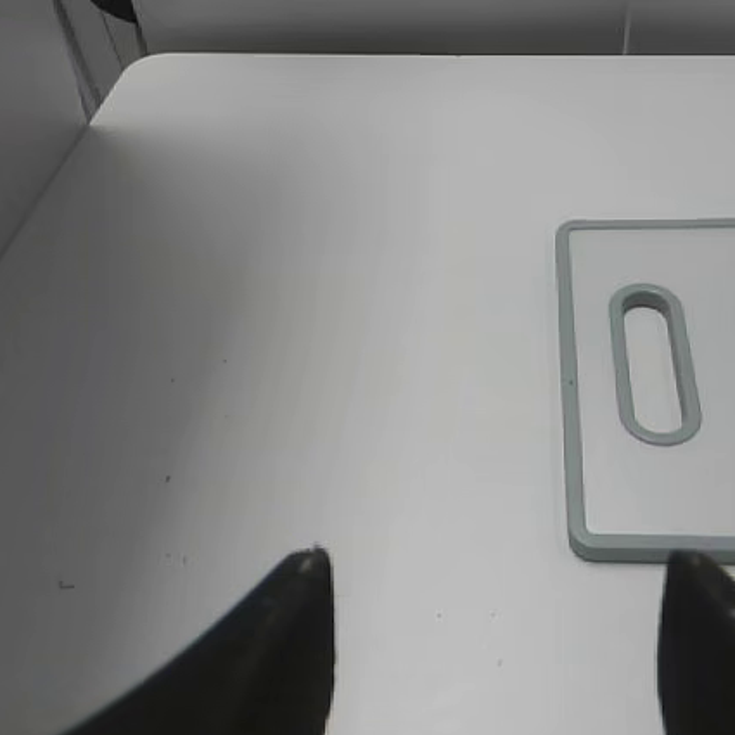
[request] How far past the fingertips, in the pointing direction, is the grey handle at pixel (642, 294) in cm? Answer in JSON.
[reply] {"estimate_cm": 36.4}
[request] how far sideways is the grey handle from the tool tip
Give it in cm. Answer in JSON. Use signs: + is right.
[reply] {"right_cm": 8.6}
